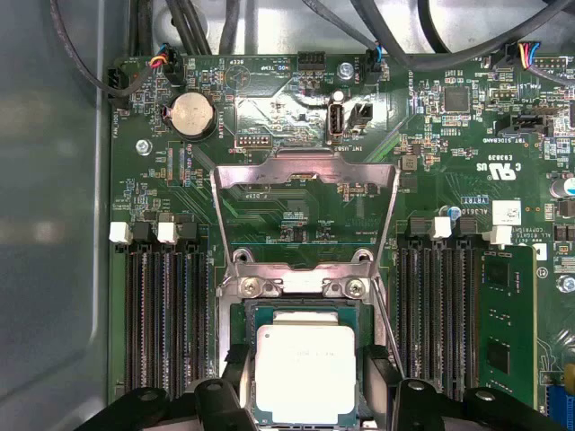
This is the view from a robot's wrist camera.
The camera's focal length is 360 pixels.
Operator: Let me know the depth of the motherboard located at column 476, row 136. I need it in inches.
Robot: Roughly 6.5 inches from the viewpoint.
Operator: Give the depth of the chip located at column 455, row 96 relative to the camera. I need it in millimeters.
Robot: The chip located at column 455, row 96 sits about 165 millimeters away.
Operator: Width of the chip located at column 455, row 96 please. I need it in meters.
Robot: About 0.011 meters, judging by the image.
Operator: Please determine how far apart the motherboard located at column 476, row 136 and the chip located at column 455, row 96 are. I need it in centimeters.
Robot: Estimated: 2.1 centimeters.
